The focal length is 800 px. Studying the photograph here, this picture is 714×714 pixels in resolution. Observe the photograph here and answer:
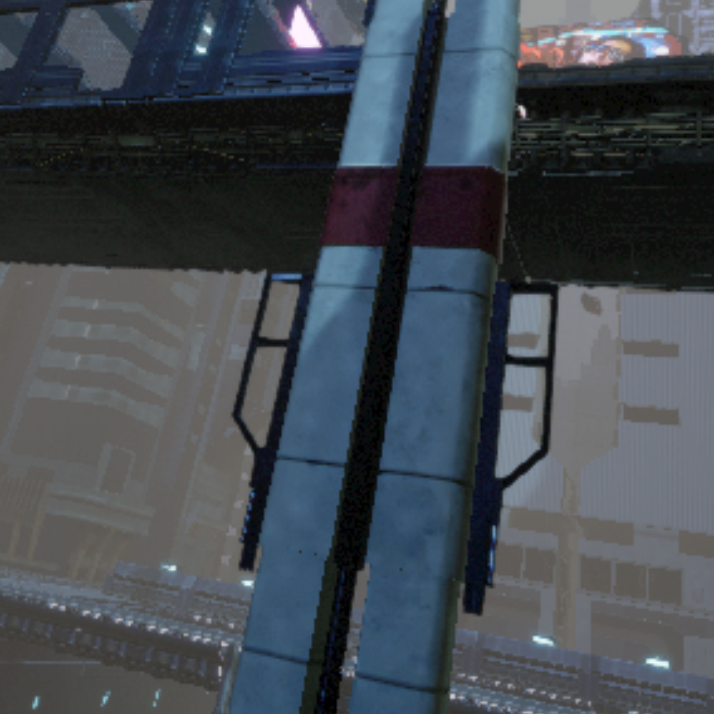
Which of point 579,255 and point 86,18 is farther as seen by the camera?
point 86,18

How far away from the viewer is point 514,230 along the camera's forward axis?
43.5 feet

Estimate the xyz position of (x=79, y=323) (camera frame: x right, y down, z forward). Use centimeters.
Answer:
(-2549, -358, 7490)

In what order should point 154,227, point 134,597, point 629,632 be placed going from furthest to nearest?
point 629,632, point 134,597, point 154,227

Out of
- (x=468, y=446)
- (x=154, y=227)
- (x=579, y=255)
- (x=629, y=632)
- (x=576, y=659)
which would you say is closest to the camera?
(x=468, y=446)

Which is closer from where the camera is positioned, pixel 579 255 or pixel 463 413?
pixel 463 413

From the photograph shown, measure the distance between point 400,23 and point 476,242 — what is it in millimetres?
3652

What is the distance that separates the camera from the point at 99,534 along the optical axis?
236ft

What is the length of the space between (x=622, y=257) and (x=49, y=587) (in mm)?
46309

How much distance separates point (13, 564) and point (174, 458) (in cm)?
1539

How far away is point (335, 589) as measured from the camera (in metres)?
8.45

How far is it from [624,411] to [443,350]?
69.1 m

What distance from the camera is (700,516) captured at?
2737 inches

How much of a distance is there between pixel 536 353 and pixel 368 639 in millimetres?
71530

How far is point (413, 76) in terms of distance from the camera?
10209 mm

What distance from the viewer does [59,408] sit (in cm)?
7236

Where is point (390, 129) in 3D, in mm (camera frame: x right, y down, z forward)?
(441, -2953, 10014)

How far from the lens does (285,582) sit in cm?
878

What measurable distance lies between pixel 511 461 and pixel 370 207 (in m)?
68.3

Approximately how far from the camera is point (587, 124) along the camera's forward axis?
10622 mm

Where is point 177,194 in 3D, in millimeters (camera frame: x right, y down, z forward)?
(-3200, -2928, 14045)

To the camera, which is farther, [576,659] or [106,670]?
[106,670]

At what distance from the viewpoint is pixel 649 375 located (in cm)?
7383
